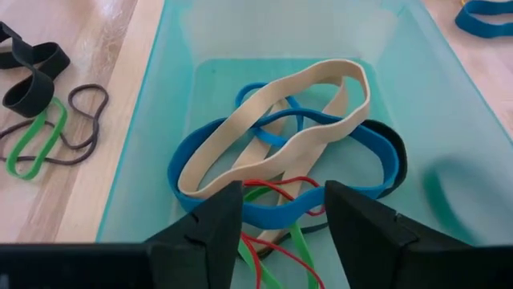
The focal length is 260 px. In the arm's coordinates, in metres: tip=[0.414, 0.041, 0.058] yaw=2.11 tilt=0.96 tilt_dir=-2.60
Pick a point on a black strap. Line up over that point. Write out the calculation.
Black strap: pixel (29, 95)
Spot straight below the gripper: (279, 216)
Gap right in the image ≈ -0.181 m
Gap up in the image ≈ 0.092 m
Image right, in the arm's axes = (cos(yaw), sin(yaw)) = (cos(2.11), sin(2.11)) = (-0.513, 0.858)
Image up, in the arm's axes = (-sin(yaw), cos(yaw)) = (-0.858, -0.513)
Move = gap right × image right + gap up × image up = -0.181 × (-0.513, 0.858) + 0.092 × (-0.858, -0.513) = (0.014, -0.202) m
Goal = tip + move = (0.414, 0.041) + (0.014, -0.202) = (0.428, -0.161) m
Length of the move = √(0.014² + (-0.202)²) = 0.202 m
Lined up to begin with (within 0.02 m)? 0.202 ≥ 0.02, so no
